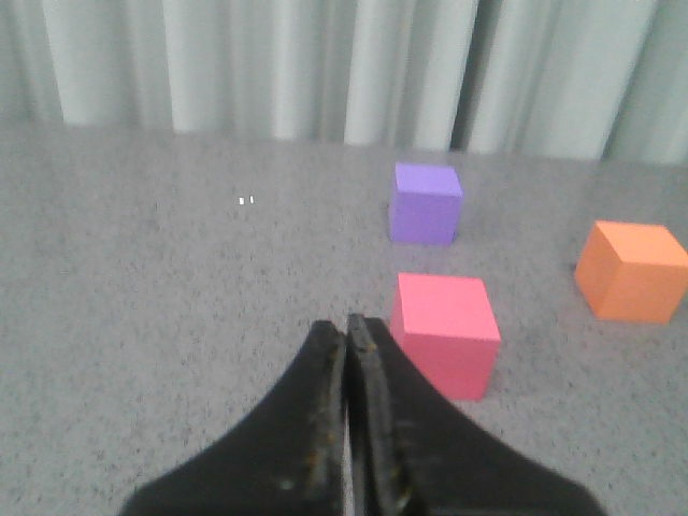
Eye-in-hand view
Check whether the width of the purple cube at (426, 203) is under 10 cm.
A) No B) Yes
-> B
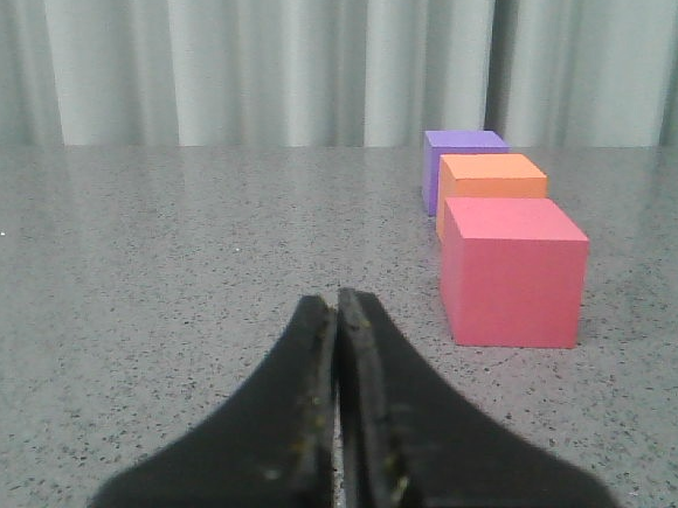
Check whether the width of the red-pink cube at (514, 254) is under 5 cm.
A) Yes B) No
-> B
